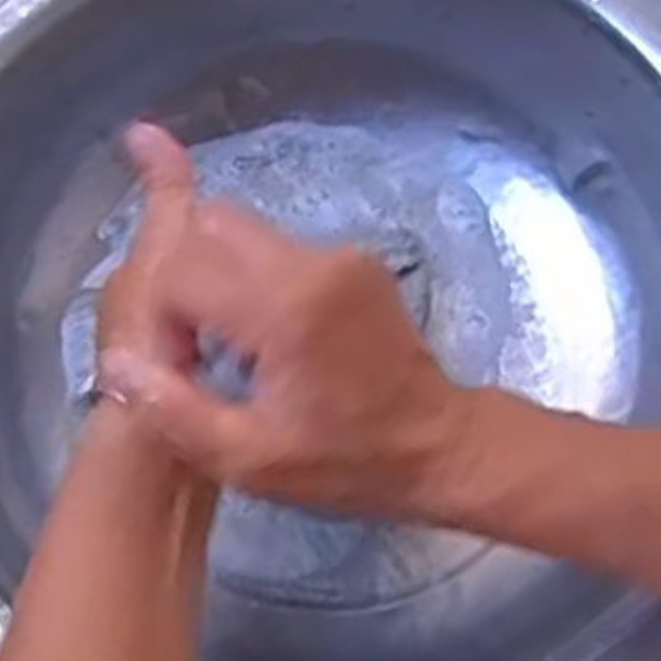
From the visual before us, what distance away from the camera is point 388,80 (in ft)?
1.904

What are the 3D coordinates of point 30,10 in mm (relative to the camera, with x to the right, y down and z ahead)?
(-128, -137, 496)

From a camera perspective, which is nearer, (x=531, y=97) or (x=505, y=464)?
(x=505, y=464)

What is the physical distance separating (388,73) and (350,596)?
0.249 meters

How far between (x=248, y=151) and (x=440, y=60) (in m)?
0.105

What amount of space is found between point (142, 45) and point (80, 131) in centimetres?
5.0

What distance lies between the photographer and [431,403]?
36.5 centimetres

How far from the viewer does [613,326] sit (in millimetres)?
544

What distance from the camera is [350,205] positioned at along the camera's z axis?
1.911 feet

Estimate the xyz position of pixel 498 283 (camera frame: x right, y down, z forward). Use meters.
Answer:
(0.081, -0.023, 0.573)

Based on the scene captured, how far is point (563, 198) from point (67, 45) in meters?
0.244

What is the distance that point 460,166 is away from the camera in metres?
0.587

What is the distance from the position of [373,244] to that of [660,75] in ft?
0.511

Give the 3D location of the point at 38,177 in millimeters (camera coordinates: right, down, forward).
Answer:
(-132, -69, 531)

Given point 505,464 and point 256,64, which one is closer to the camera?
point 505,464

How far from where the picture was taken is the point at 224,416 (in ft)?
1.146

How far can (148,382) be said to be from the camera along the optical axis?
1.157ft

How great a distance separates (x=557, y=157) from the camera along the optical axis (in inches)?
22.22

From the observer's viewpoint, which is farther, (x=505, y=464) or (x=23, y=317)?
(x=23, y=317)

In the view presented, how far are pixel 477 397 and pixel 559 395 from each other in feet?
0.597

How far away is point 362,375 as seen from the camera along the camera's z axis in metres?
0.351
